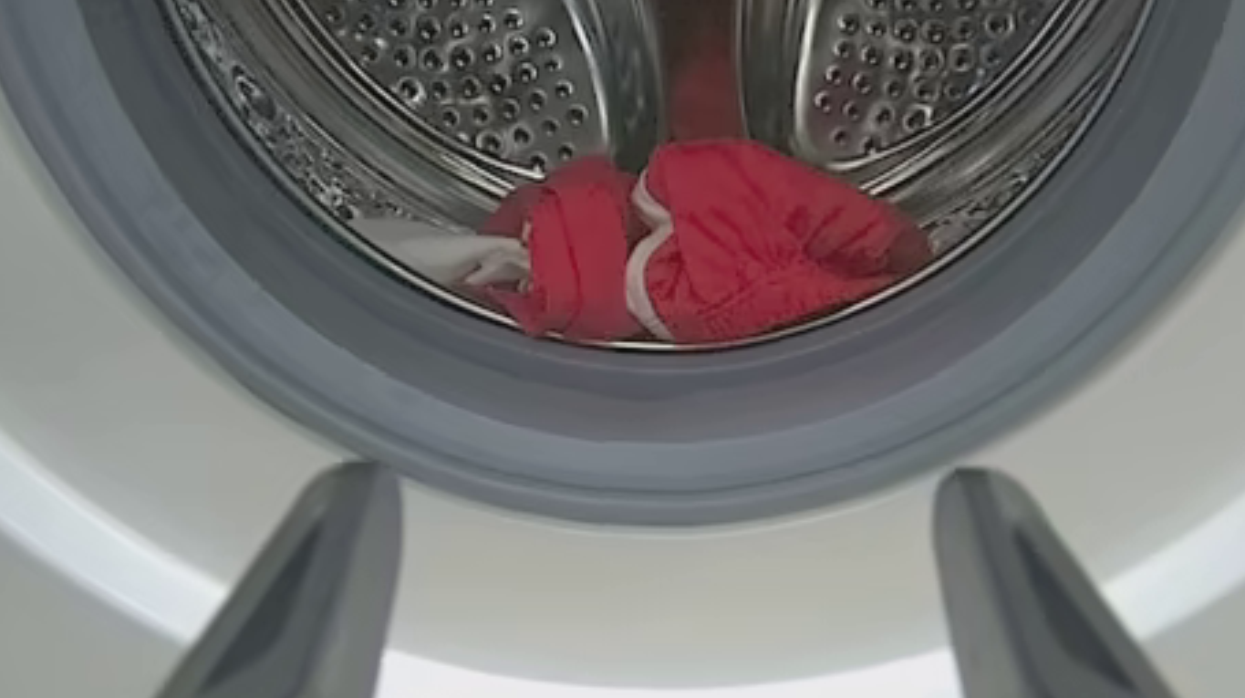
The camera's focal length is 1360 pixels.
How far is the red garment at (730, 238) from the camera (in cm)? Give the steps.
Actual size ≈ 12.0 cm
Opposite edges: (531, 263), (903, 218)
Size in the image = √((903 - 531)² + (263 - 218)²) = 375 px
Distance = focal length · actual size / size in the image = 1360 · 12.0 / 375 = 43.5 cm
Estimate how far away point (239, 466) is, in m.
0.384
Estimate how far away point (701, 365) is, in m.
0.399
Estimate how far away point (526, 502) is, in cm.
38.5
